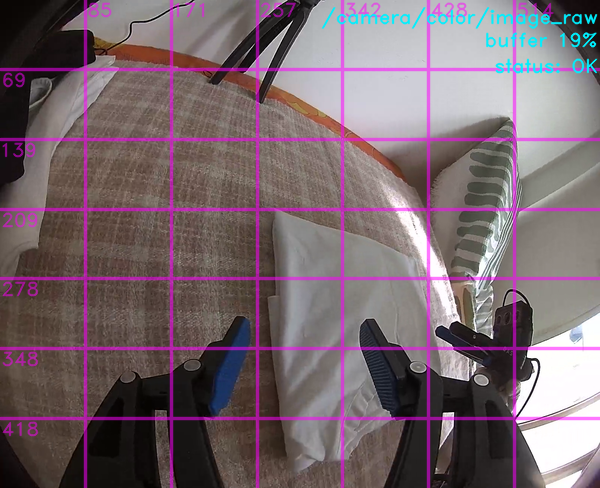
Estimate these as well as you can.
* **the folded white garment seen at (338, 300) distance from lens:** 20.0 cm
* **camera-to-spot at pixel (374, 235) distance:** 29.8 cm
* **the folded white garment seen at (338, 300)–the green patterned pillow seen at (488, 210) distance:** 54.0 cm
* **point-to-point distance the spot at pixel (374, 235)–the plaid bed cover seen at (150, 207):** 26.1 cm
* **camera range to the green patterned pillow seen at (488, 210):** 44.9 cm
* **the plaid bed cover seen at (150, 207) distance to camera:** 12.9 cm
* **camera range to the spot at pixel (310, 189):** 24.7 cm
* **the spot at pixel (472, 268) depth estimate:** 47.7 cm
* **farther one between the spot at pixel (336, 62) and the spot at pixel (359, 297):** the spot at pixel (336, 62)
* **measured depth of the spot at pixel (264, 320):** 15.4 cm
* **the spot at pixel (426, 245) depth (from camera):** 44.2 cm
